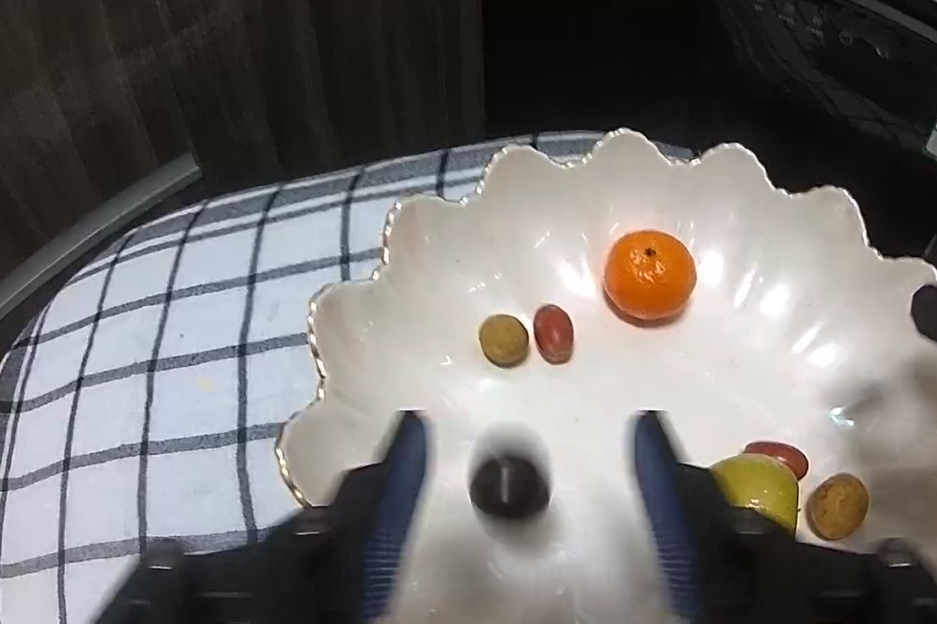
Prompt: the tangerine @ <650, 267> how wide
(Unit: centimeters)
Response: 4.5 centimeters

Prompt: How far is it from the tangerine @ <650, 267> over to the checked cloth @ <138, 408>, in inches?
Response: 11.1 inches

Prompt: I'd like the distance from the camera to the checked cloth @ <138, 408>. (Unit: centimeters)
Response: 21.9 centimeters

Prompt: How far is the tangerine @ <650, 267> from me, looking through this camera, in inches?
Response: 9.5 inches

